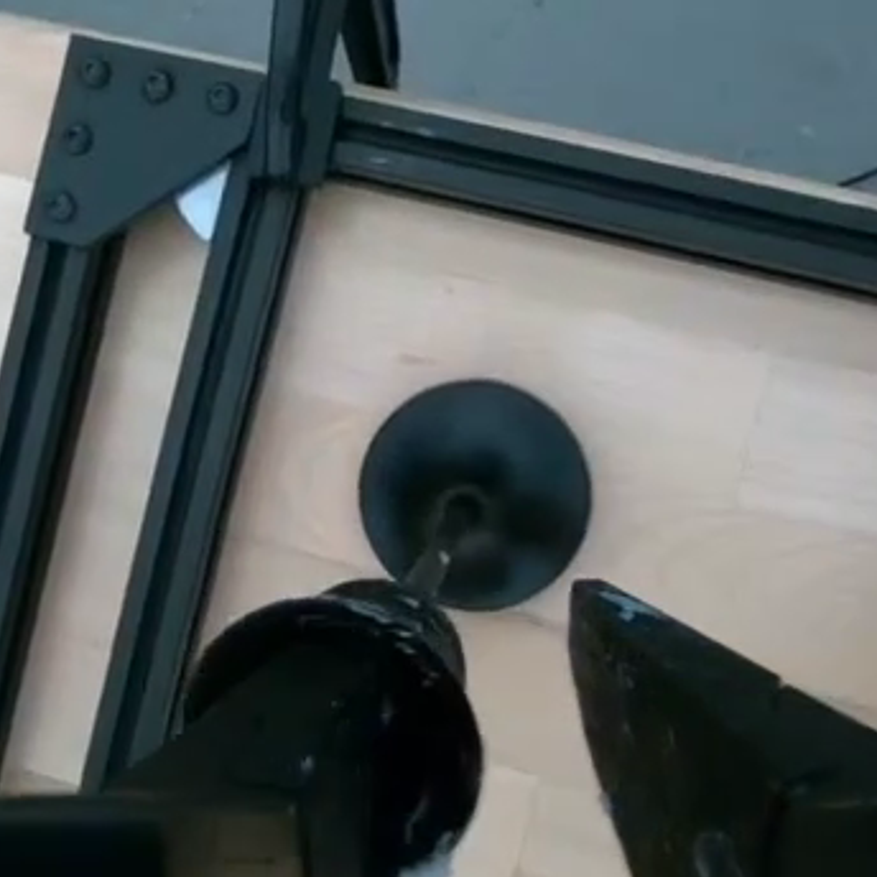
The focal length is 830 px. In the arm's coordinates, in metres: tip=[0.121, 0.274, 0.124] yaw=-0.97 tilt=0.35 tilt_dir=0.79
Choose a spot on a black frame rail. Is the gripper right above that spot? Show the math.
Black frame rail: pixel (195, 434)
Going straight down, the gripper lands at: (463, 534)
Offset right in the image ≈ -0.080 m
Offset up in the image ≈ 0.029 m
Image right, in the arm's axes = (cos(yaw), sin(yaw)) = (cos(-0.97), sin(-0.97)) = (0.565, -0.825)
Image up, in the arm's axes = (-sin(yaw), cos(yaw)) = (0.825, 0.565)
Move = offset right · image right + offset up · image up = -0.080 · (0.565, -0.825) + 0.029 · (0.825, 0.565) = (-0.021, 0.082) m
Target = tip + move = (0.121, 0.274) + (-0.021, 0.082) = (0.100, 0.356) m
Distance to move = √((-0.021)² + 0.082²) = 0.085 m
Lined up (within 0.02 m)? 0.085 ≥ 0.02, so no
